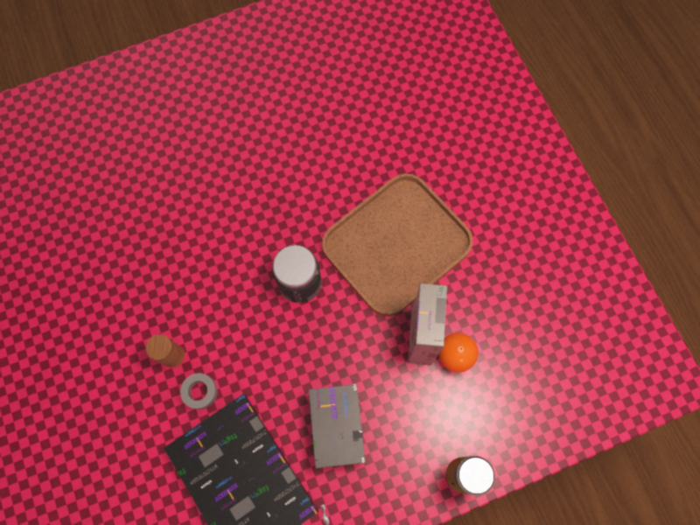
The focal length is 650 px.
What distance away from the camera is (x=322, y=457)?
0.981m

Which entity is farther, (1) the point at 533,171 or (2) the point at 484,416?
(1) the point at 533,171

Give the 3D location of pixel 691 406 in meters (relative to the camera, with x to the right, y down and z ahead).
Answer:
(0.551, 0.232, 1.056)

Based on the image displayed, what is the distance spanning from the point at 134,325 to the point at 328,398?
1.198 ft

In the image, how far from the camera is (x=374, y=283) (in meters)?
1.124

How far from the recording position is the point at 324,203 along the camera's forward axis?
1.174 meters

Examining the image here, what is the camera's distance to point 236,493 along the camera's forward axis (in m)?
1.007

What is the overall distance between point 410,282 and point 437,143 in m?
0.273

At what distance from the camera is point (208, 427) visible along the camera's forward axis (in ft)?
3.402

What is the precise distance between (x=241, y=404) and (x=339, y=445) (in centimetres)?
17.7

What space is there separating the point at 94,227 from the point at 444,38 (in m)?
0.747

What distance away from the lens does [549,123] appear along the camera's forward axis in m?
1.213

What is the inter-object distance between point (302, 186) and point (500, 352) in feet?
1.481

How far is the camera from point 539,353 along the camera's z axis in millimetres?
1086

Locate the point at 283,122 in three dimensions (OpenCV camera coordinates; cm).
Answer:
(-12.5, -26.1, 122.4)

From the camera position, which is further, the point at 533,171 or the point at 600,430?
the point at 533,171

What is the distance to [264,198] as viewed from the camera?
117.9cm

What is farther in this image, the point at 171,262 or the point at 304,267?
the point at 171,262

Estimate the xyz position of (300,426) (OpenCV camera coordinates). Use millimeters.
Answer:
(-80, 265, 1058)

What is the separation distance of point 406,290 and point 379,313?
0.206 feet

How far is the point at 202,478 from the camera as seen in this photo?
1.014 m
